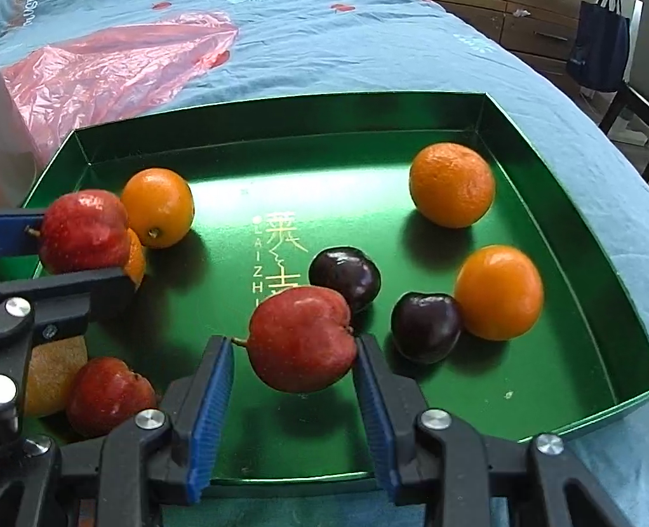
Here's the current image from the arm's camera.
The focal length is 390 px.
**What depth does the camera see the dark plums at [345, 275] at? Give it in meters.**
Approximately 0.151 meters.

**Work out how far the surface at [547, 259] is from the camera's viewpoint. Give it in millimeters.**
I'd estimate 183 millimeters.

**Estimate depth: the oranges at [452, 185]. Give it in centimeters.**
Close to 17.7 centimeters.

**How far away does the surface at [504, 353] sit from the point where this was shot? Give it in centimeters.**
Its depth is about 15.2 centimeters.

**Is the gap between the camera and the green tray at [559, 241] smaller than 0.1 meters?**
No

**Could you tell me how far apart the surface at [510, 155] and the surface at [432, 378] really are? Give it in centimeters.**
It comes to 15.3 centimeters.

